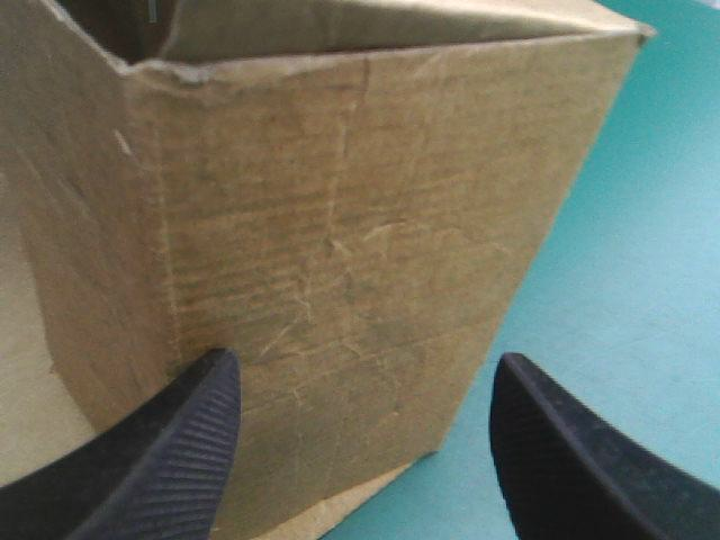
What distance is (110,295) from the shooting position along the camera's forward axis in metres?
0.132

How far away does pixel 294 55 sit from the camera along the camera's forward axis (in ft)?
0.291

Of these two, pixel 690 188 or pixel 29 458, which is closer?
pixel 29 458

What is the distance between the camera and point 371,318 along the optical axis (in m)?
0.145

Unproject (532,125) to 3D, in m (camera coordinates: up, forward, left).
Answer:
(0.026, 0.124, -0.039)

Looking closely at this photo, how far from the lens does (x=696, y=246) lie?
0.986ft

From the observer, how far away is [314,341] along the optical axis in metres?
0.138

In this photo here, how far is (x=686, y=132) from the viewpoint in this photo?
35.4 cm

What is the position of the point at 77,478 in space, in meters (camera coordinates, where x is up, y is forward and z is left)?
(-0.030, 0.071, 0.036)

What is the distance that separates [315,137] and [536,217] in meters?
0.078

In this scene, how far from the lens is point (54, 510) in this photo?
0.207 ft

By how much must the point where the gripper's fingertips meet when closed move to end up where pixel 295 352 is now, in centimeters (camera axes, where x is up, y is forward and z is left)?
(0.5, 1.5, 1.7)

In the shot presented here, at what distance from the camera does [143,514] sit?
7.3 centimetres

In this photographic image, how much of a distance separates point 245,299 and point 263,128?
0.039 metres

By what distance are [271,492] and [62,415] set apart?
0.348ft

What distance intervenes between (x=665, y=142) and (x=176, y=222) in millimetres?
342

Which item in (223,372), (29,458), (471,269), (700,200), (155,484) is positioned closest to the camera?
(155,484)

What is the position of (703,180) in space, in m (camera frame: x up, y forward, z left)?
(0.037, 0.330, -0.203)

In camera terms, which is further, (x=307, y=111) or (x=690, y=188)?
(x=690, y=188)

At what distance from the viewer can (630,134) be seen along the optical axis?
35.2 cm

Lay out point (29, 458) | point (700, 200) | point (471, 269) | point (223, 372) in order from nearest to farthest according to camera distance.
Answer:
point (223, 372)
point (471, 269)
point (29, 458)
point (700, 200)

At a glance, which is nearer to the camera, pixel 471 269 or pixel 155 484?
pixel 155 484

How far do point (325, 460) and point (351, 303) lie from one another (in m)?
0.081

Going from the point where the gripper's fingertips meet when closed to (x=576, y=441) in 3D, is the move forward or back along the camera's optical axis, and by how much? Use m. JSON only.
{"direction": "back", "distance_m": 0.038}

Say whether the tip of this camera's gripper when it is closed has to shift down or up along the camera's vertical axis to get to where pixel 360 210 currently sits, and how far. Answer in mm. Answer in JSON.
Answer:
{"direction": "up", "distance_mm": 39}

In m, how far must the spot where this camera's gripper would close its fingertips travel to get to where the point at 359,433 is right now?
0.073

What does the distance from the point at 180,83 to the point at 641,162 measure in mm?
324
